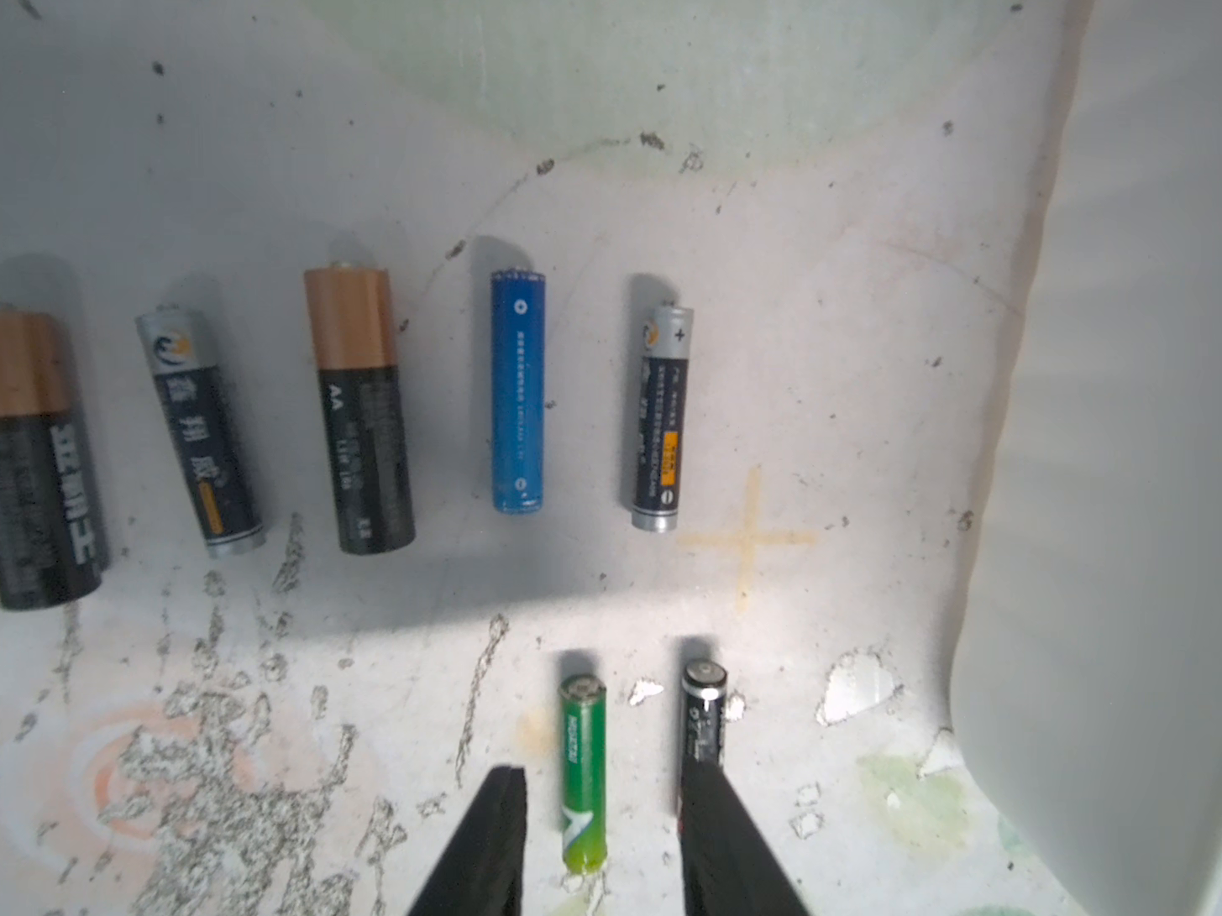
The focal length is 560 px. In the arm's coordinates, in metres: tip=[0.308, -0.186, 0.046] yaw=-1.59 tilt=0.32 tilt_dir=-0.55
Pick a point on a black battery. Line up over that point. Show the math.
Black battery: pixel (703, 710)
Spot straight below the gripper: (583, 646)
Offset right in the picture ≈ 0.025 m
Offset up in the picture ≈ -0.012 m
Picture right, in the arm's axes = (cos(yaw), sin(yaw)) = (cos(-1.59), sin(-1.59)) = (-0.019, -1.000)
Picture up, in the arm's axes = (-sin(yaw), cos(yaw)) = (1.000, -0.019)
Move = offset right × picture right + offset up × picture up = 0.025 × (-0.019, -1.000) + (-0.012) × (1.000, -0.019) = (-0.012, -0.025) m
Target = tip + move = (0.308, -0.186) + (-0.012, -0.025) = (0.296, -0.211) m
Distance to move = √((-0.012)² + (-0.025)²) = 0.028 m
Lined up to begin with (within 0.02 m)? 0.028 ≥ 0.02, so no
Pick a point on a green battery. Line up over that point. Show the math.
Green battery: pixel (584, 771)
Spot straight below the gripper: (583, 646)
Offset right in the picture ≈ -0.001 m
Offset up in the picture ≈ -0.023 m
Picture right, in the arm's axes = (cos(yaw), sin(yaw)) = (cos(-1.59), sin(-1.59)) = (-0.019, -1.000)
Picture up, in the arm's axes = (-sin(yaw), cos(yaw)) = (1.000, -0.019)
Move = offset right × picture right + offset up × picture up = -0.001 × (-0.019, -1.000) + (-0.023) × (1.000, -0.019) = (-0.023, 0.001) m
Target = tip + move = (0.308, -0.186) + (-0.023, 0.001) = (0.285, -0.185) m
Distance to move = √((-0.023)² + 0.001²) = 0.023 m
Lined up to begin with (within 0.02 m)? 0.023 ≥ 0.02, so no
